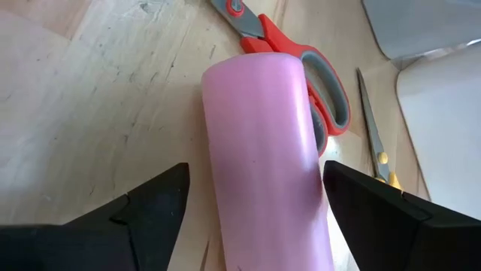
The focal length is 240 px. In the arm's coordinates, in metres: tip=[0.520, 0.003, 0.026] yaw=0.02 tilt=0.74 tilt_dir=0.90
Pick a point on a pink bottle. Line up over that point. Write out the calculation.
Pink bottle: at (267, 150)
Spot straight below the gripper: (262, 176)
Offset right in the picture ~ -0.009 m (measured parallel to the ground, though from here the point appears right of the landing spot)
Offset up in the picture ~ 0.009 m
Picture right, in the arm's axes = (cos(yaw), sin(yaw)) = (cos(0.02), sin(0.02)) = (1.000, 0.020)
Picture up, in the arm's axes = (-sin(yaw), cos(yaw)) = (-0.020, 1.000)
Move = offset right * picture right + offset up * picture up = -0.009 * (1.000, 0.020) + 0.009 * (-0.020, 1.000) = (-0.009, 0.009) m
New position = tip + move = (0.520, 0.003) + (-0.009, 0.009) = (0.511, 0.012) m
Distance to move = sqrt((-0.009)**2 + 0.009**2) = 0.013 m
Already lined up (within 0.02 m)? 0.013 < 0.02, so yes
